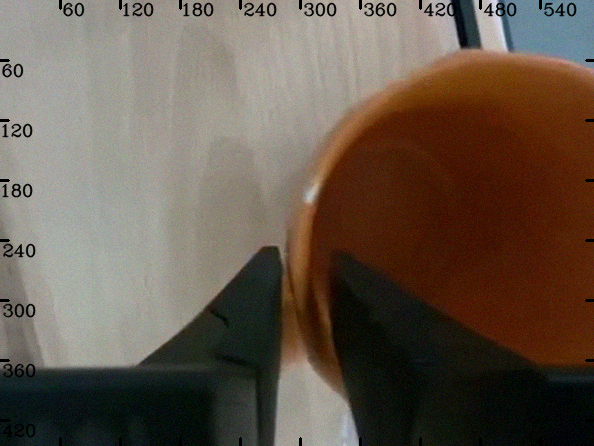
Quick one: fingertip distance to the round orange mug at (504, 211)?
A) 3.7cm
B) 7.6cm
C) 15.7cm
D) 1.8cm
B
